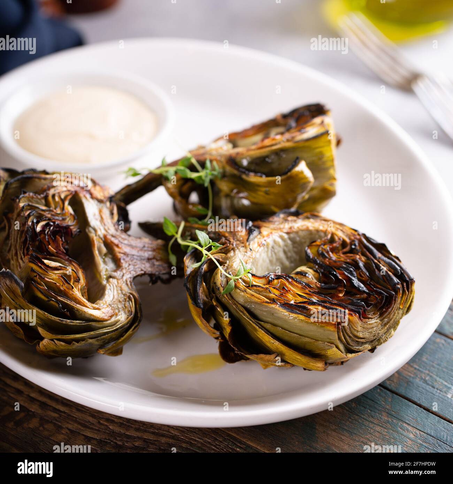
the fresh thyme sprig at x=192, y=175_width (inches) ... 1.1
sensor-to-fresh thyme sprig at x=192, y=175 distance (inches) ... 14.4
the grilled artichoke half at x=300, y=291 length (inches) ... 3.5
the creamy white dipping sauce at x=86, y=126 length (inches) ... 2.9
